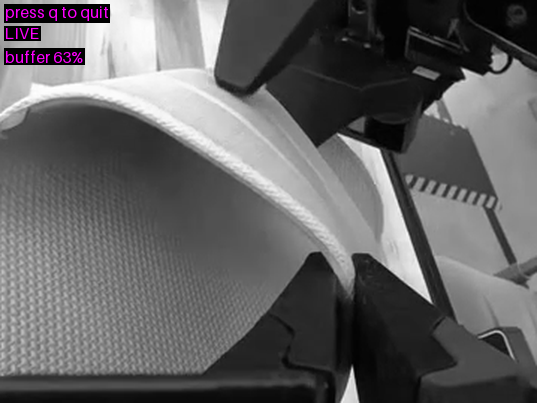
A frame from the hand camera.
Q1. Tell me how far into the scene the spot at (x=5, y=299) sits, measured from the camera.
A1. It's about 12.7 cm away.

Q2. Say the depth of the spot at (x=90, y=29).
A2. 39.4 cm from the camera.

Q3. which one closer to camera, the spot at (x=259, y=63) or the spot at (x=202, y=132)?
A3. The closer one is the spot at (x=202, y=132).

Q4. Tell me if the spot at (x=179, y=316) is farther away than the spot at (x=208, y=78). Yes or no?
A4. yes

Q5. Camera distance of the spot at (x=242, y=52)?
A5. 11.6 cm or so.

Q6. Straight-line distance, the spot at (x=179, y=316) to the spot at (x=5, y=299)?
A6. Straight line: 4.5 cm.

